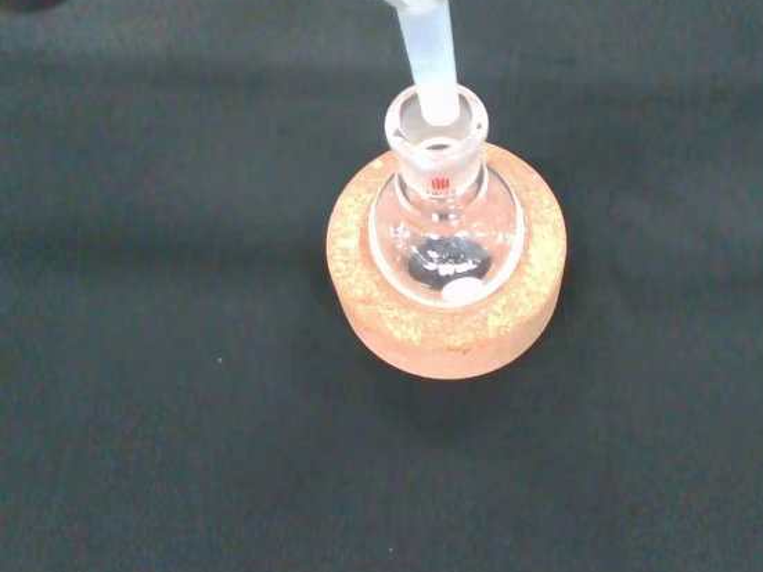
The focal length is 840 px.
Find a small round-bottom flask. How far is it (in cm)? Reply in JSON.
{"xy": [447, 230], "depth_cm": 25.4}
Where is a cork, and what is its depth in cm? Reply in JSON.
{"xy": [460, 342], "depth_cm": 26.2}
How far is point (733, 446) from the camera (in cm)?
27.4
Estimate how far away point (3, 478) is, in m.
0.28
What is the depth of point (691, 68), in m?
0.34
